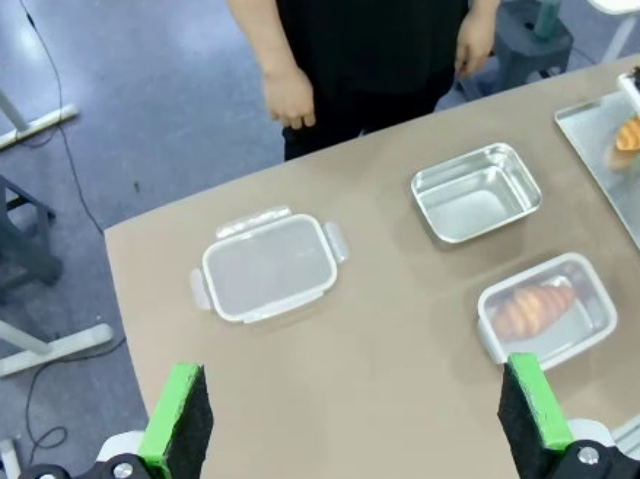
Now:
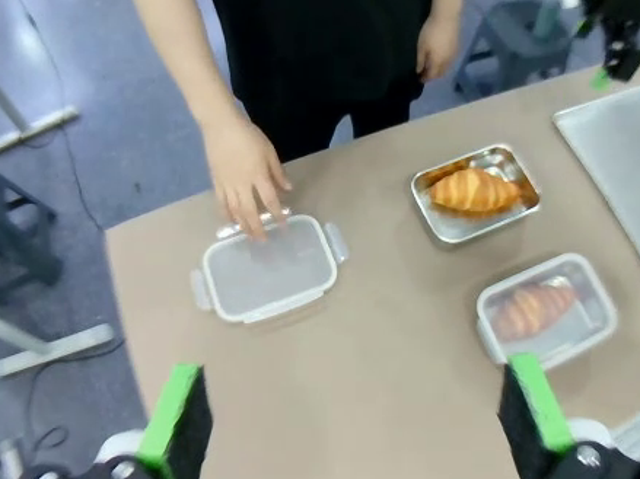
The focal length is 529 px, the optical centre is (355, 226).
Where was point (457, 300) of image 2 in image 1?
[457, 300]
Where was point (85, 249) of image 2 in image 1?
[84, 249]
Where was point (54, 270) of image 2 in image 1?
[54, 269]
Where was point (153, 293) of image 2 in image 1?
[152, 292]
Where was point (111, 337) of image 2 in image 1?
[111, 336]
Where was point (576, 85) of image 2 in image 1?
[578, 83]
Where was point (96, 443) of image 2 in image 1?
[96, 443]
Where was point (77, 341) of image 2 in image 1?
[77, 341]
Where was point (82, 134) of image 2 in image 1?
[81, 134]
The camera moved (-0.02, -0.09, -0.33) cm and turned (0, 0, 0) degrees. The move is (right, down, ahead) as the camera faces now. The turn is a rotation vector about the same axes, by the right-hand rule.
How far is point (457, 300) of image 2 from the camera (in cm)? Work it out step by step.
In image 1: (457, 300)
Lens distortion: small
Corrected for the turn = (457, 300) rotated by (0, 0, 0) degrees = (457, 300)
Parallax in x = 457 - 457 = 0 px, too small to triangulate
Estimated depth ≈ 76.4 cm
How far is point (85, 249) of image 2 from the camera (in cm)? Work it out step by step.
In image 1: (84, 249)
Lens distortion: too large to triangulate
Estimated depth ≈ 175.4 cm
